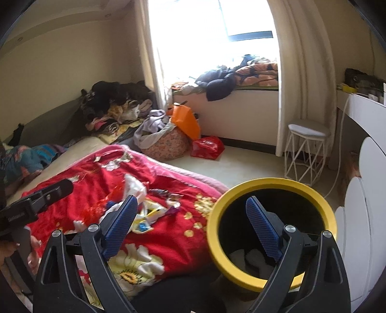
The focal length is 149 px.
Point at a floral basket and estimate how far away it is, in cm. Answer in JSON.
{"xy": [167, 144], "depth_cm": 157.4}
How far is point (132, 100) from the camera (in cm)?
170.8
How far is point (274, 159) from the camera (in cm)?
130.7
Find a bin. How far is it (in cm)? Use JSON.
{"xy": [273, 184], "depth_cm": 32.6}
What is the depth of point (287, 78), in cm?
81.3
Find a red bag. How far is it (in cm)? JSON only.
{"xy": [208, 147], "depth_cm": 156.4}
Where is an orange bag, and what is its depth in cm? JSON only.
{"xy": [187, 121], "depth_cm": 159.5}
